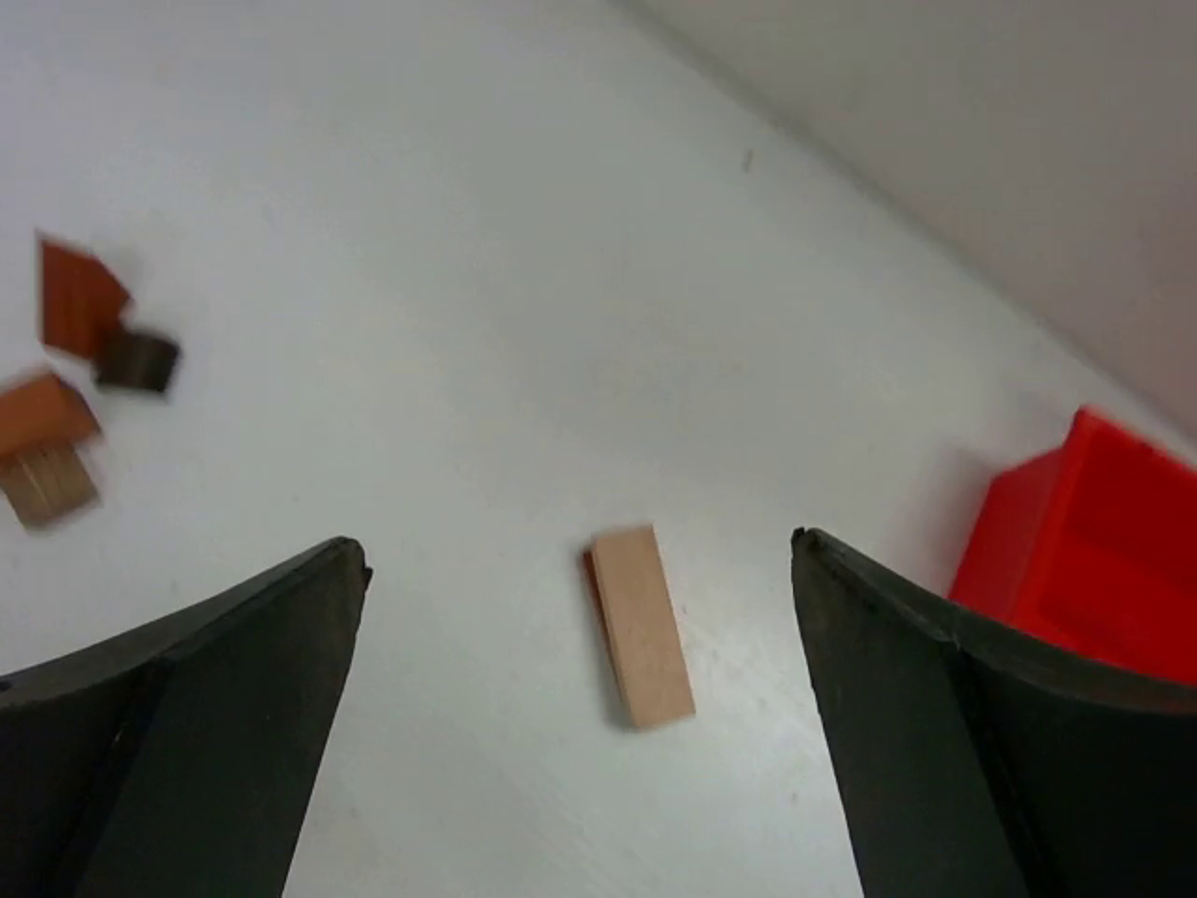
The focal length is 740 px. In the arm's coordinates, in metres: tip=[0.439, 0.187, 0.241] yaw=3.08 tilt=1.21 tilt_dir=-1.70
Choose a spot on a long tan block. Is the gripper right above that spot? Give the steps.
Long tan block: at (642, 625)
Spot straight below the gripper: (520, 643)
Offset right in the image ≈ 0.053 m
Offset up in the image ≈ 0.006 m
Image right, in the arm's axes = (cos(yaw), sin(yaw)) = (cos(3.08), sin(3.08)) = (-0.998, 0.062)
Image up, in the arm's axes = (-sin(yaw), cos(yaw)) = (-0.062, -0.998)
Move = offset right · image right + offset up · image up = 0.053 · (-0.998, 0.062) + 0.006 · (-0.062, -0.998) = (-0.053, -0.003) m
Target = tip + move = (0.439, 0.187) + (-0.053, -0.003) = (0.386, 0.184) m
Length of the move = √((-0.053)² + (-0.003)²) = 0.053 m
Lined up (within 0.02 m)? 0.053 ≥ 0.02, so no
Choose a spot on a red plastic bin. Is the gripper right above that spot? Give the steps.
Red plastic bin: at (1095, 541)
Spot straight below the gripper: (520, 643)
Offset right in the image ≈ 0.312 m
Offset up in the image ≈ 0.053 m
Image right, in the arm's axes = (cos(yaw), sin(yaw)) = (cos(3.08), sin(3.08)) = (-0.998, 0.062)
Image up, in the arm's axes = (-sin(yaw), cos(yaw)) = (-0.062, -0.998)
Move = offset right · image right + offset up · image up = 0.312 · (-0.998, 0.062) + 0.053 · (-0.062, -0.998) = (-0.315, -0.034) m
Target = tip + move = (0.439, 0.187) + (-0.315, -0.034) = (0.124, 0.153) m
Length of the move = √((-0.315)² + (-0.034)²) = 0.317 m
Lined up (within 0.02 m)? 0.317 ≥ 0.02, so no
